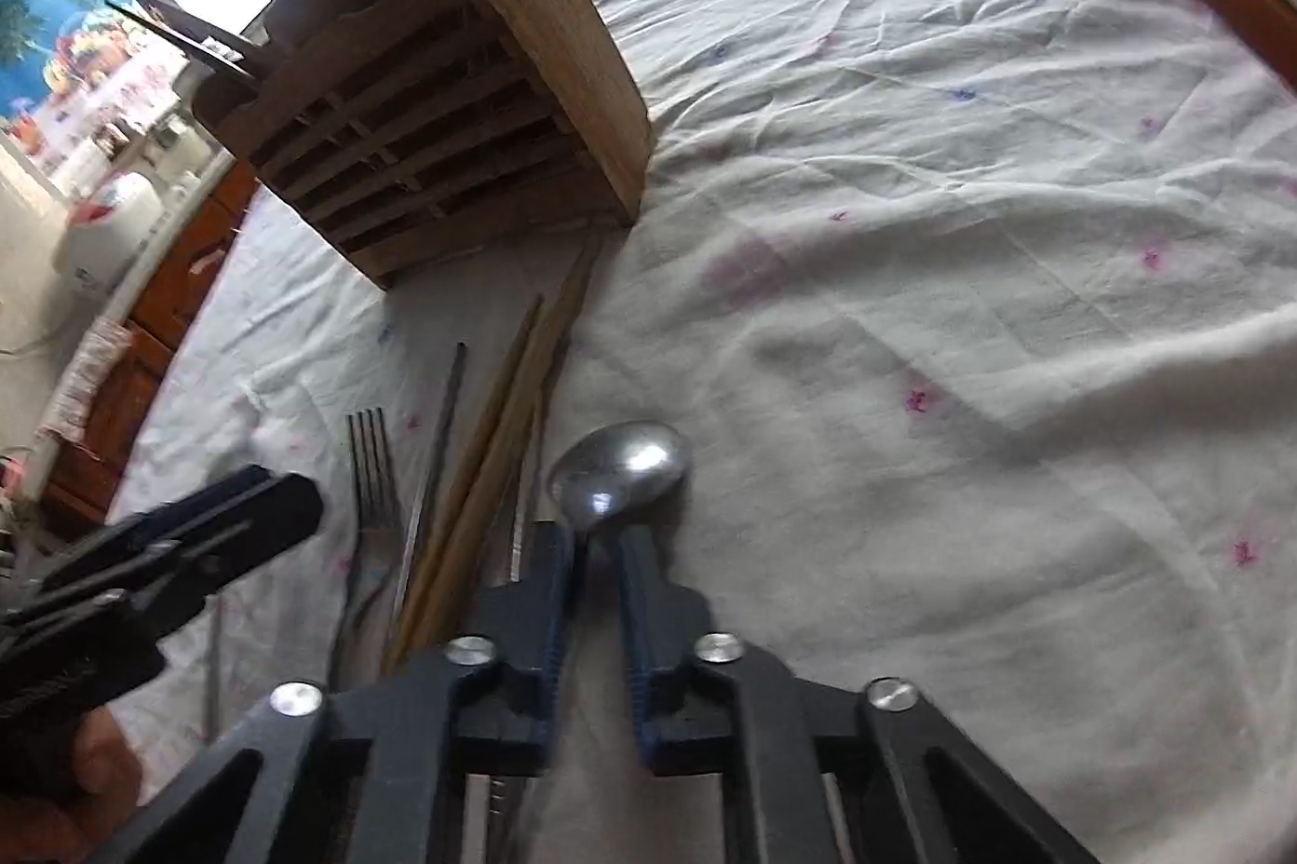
> Starting from the centre of the picture, which direction leads toward the cloth @ <964, 279>, left or right?
right
> The cloth @ <964, 279> would fall on which page of a book spread, right or left, if the image is printed as-is?
right
